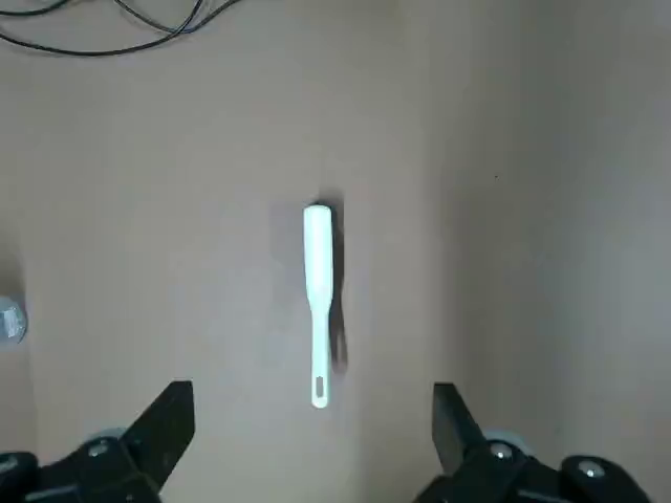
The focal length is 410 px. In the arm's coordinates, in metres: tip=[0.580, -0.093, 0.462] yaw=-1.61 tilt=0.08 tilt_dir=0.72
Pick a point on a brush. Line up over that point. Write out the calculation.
Brush: pixel (318, 304)
Where the gripper would land: (354, 270)
Offset right in the picture ≈ -0.048 m
Offset up in the picture ≈ -0.042 m
Picture right, in the arm's axes = (cos(yaw), sin(yaw)) = (cos(-1.61), sin(-1.61)) = (-0.039, -0.999)
Picture up, in the arm's axes = (-sin(yaw), cos(yaw)) = (0.999, -0.039)
Move = offset right × picture right + offset up × picture up = -0.048 × (-0.039, -0.999) + (-0.042) × (0.999, -0.039) = (-0.040, 0.050) m
Target = tip + move = (0.580, -0.093) + (-0.040, 0.050) = (0.540, -0.043) m
Length of the move = √((-0.040)² + 0.050²) = 0.064 m
Already lined up (within 0.02 m)? 0.064 ≥ 0.02, so no
